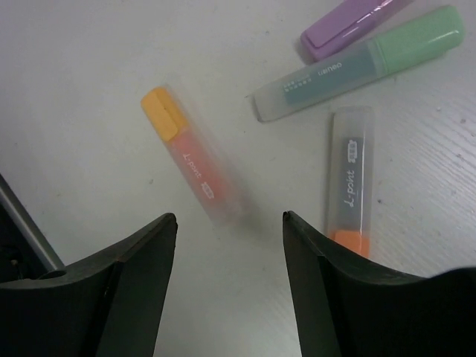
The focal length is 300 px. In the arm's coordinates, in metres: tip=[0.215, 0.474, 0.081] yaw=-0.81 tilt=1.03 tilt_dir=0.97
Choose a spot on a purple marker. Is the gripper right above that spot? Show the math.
Purple marker: pixel (354, 18)
Spot straight below the gripper: (257, 218)
Error right in the picture ≈ 0.068 m
Error up in the picture ≈ 0.116 m
Picture right, in the arm's axes = (cos(yaw), sin(yaw)) = (cos(-0.81), sin(-0.81)) = (0.689, -0.724)
Picture up, in the arm's axes = (-sin(yaw), cos(yaw)) = (0.724, 0.689)
Move = error right × picture right + error up × picture up = 0.068 × (0.689, -0.724) + 0.116 × (0.724, 0.689) = (0.131, 0.031) m
Goal = tip + move = (0.215, 0.474) + (0.131, 0.031) = (0.346, 0.505) m
Distance to move = √(0.131² + 0.031²) = 0.135 m
Lined up (within 0.02 m)? 0.135 ≥ 0.02, so no
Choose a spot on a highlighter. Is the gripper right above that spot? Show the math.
Highlighter: pixel (425, 37)
Spot straight below the gripper: (257, 218)
Error right in the picture ≈ 0.102 m
Error up in the picture ≈ 0.096 m
Picture right, in the arm's axes = (cos(yaw), sin(yaw)) = (cos(-0.81), sin(-0.81)) = (0.689, -0.724)
Picture up, in the arm's axes = (-sin(yaw), cos(yaw)) = (0.724, 0.689)
Move = error right × picture right + error up × picture up = 0.102 × (0.689, -0.724) + 0.096 × (0.724, 0.689) = (0.140, -0.008) m
Goal = tip + move = (0.215, 0.474) + (0.140, -0.008) = (0.355, 0.466) m
Distance to move = √(0.140² + (-0.008)²) = 0.140 m
Lined up (within 0.02 m)? 0.140 ≥ 0.02, so no
